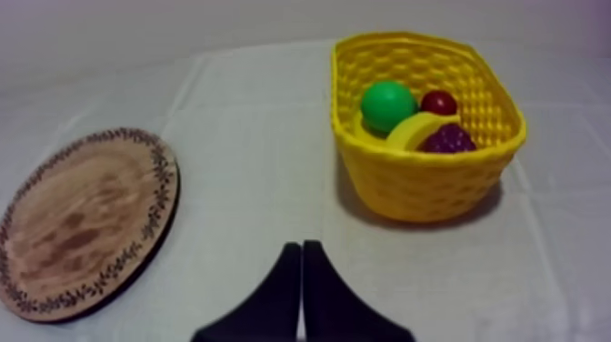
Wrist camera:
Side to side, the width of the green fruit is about 6.2 cm.
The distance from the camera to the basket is 27.7 cm.
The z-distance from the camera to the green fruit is 38.5 cm.
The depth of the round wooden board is 37.2 cm.
